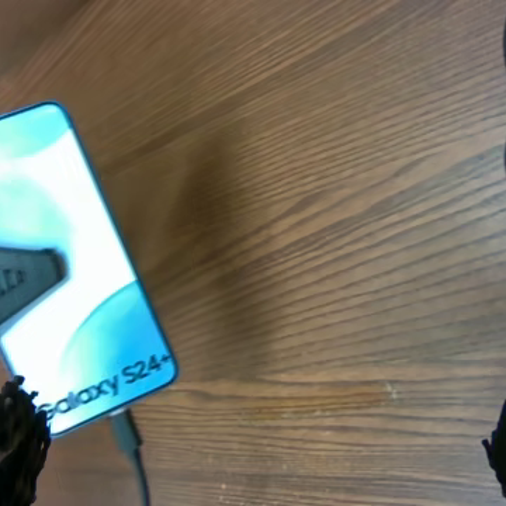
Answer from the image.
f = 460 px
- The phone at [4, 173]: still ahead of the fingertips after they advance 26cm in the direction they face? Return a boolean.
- false
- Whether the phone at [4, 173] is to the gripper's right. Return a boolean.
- false
